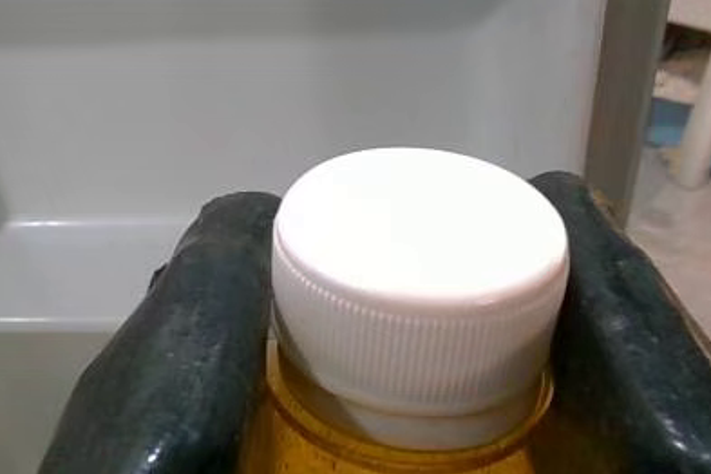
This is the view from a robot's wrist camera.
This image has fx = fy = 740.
The white ribbed screw cap at pixel column 418, row 265 has a width of 27 millimeters.
The door shelf at pixel column 28, row 284 lies at roughly 334 millimeters from the camera.
